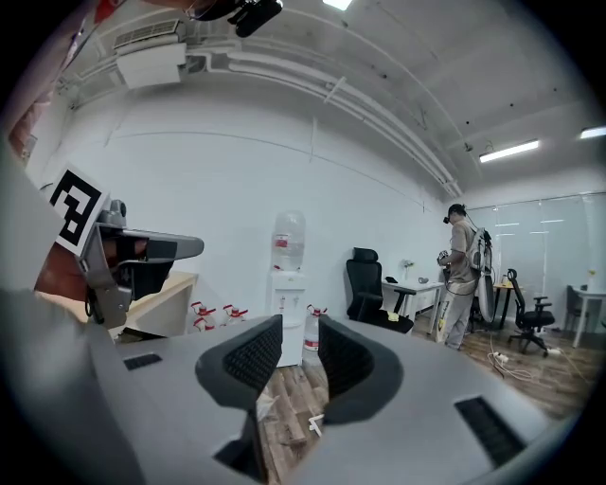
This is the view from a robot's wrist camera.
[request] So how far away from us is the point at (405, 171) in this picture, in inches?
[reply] 83.4 in or so.
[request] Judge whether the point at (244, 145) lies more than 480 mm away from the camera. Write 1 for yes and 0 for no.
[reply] 1
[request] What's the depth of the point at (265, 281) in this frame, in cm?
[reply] I'd say 122.5 cm.
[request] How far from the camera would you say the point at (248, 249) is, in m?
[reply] 1.180 m from the camera.
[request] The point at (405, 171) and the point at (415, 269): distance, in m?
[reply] approx 1.743 m
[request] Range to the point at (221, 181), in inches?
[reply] Approximately 43.2 in.
